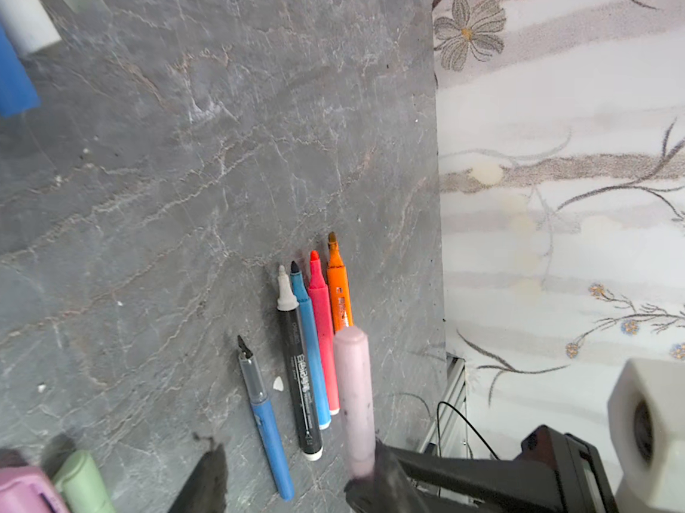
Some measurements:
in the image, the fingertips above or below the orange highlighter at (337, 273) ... below
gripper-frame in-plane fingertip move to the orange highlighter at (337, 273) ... right 0.032 metres and down 0.074 metres
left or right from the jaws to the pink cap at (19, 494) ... left
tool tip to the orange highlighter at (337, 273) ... 0.222 metres
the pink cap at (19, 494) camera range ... 0.132 metres
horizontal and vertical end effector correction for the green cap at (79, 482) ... left 0.081 metres and down 0.053 metres
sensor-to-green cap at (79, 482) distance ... 0.148 metres
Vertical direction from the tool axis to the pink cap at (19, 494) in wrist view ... down
